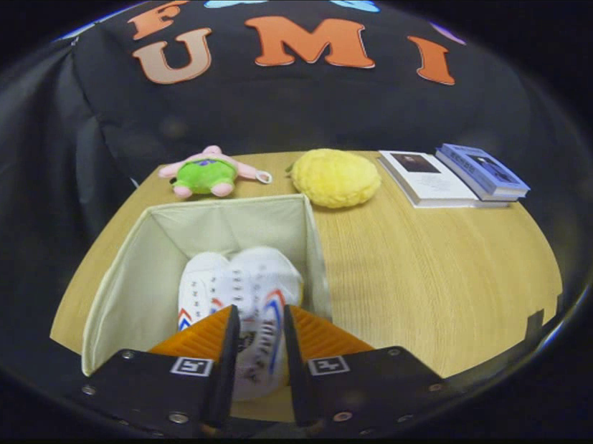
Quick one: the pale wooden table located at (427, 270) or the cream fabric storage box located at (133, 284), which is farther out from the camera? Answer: pale wooden table
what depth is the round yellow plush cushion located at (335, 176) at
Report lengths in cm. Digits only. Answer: 37.9
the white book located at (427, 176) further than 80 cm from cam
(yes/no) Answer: No
